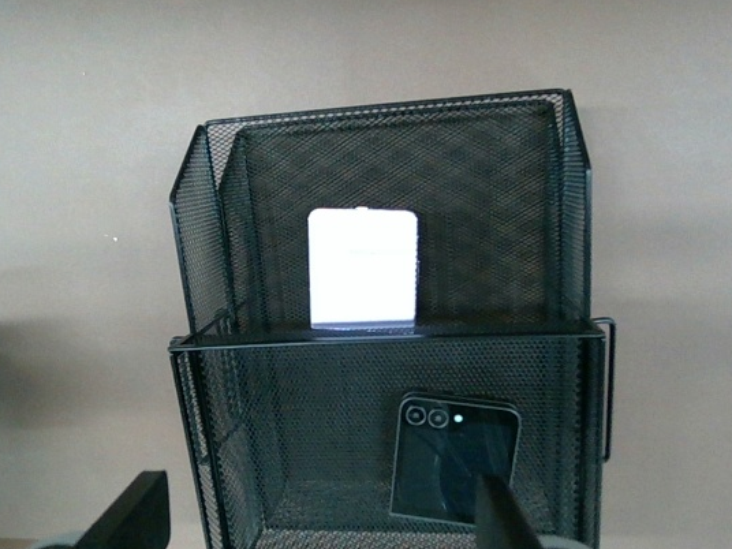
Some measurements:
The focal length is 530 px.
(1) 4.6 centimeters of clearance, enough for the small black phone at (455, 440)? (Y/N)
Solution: N
